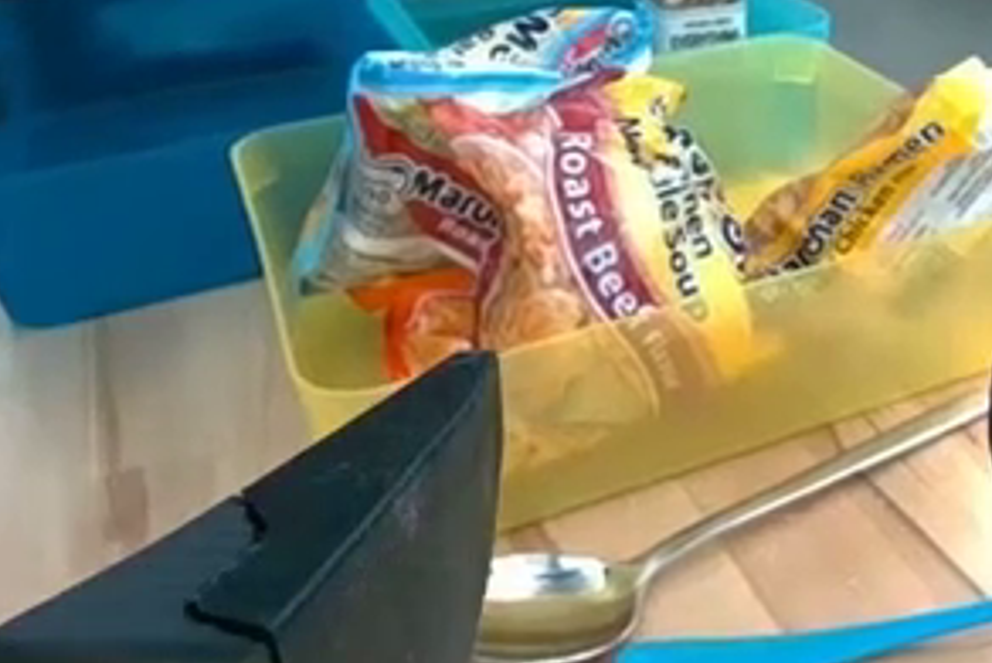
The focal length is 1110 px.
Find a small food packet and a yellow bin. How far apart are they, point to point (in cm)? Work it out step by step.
Small food packet: pixel (949, 164), depth ≈ 33.1 cm
Yellow bin: pixel (888, 324), depth ≈ 35.0 cm
Difference in the image plane ≈ 5.2 cm
Depth difference = 35.0 − 33.1 = 1.9 cm
Straight-line distance = √(difference in the image plane² + depth difference²) = √(5.2² + 1.9²) = 5.5 cm
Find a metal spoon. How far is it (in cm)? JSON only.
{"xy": [562, 600], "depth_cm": 28.3}
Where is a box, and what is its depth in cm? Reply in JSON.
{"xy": [134, 73], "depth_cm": 63.0}
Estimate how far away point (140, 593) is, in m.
0.062
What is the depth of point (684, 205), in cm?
32.0
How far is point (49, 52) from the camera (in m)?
0.607
